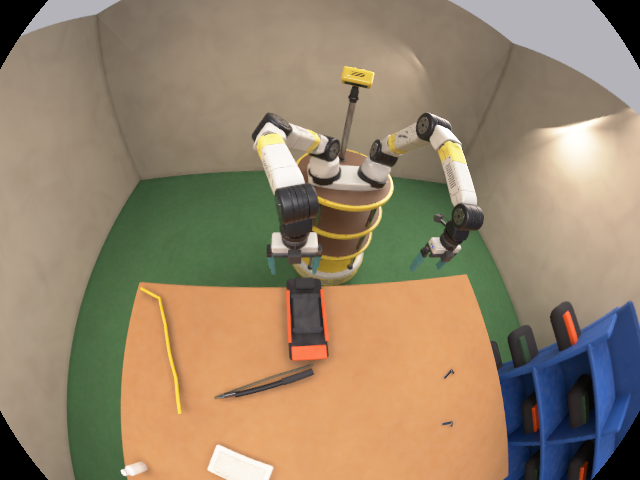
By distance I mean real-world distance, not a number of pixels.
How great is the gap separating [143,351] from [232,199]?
1.851 meters

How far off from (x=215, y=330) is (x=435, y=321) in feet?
3.210

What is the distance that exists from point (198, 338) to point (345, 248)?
1029mm

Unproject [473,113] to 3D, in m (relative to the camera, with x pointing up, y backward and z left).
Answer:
(1.629, -1.992, -1.977)

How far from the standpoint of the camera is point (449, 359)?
0.770 meters

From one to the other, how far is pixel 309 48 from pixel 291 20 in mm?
343

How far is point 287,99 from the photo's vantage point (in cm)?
190.1

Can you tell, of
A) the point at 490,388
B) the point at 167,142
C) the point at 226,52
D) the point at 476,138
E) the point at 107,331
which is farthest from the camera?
the point at 476,138

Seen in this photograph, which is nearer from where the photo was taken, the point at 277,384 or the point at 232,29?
the point at 277,384

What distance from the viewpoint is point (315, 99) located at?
193.1cm

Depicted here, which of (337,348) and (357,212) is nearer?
(337,348)

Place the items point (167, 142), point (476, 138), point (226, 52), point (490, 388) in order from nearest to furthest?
point (490, 388) < point (226, 52) < point (167, 142) < point (476, 138)

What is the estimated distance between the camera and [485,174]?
2.201 metres

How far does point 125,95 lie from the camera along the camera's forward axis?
1.363 m

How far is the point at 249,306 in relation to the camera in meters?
0.852

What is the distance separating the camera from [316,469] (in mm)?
472

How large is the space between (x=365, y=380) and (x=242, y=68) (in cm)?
252.4

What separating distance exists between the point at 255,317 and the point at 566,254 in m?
2.615

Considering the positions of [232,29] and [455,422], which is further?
[232,29]

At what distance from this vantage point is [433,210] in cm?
251.4

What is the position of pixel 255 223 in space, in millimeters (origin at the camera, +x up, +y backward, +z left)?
(160, -2057, 626)

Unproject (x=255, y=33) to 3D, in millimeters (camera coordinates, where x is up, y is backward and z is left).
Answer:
(1871, -1287, 584)

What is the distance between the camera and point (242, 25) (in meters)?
1.194
